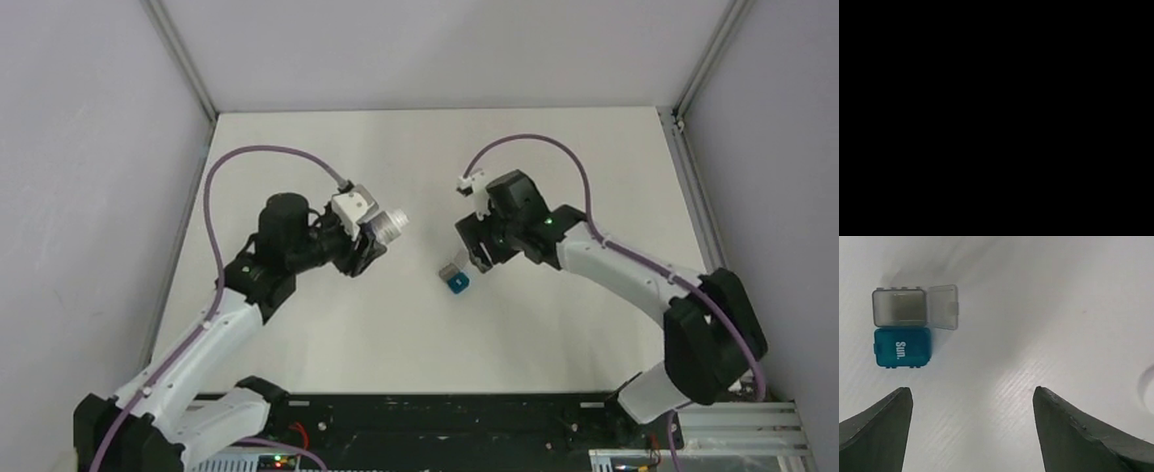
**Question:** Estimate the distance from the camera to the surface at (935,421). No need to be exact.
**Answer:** 25cm

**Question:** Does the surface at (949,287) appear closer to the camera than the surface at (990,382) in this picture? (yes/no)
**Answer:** yes

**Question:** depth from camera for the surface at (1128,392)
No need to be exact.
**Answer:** 25cm

